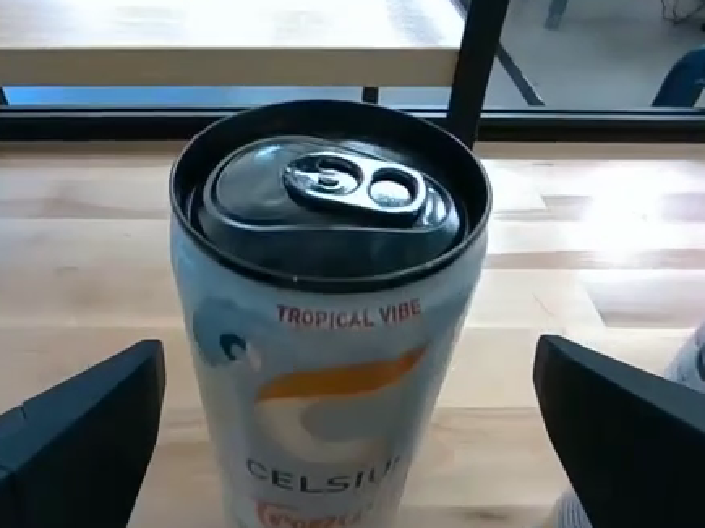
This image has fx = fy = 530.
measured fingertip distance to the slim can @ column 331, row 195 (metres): 0.04
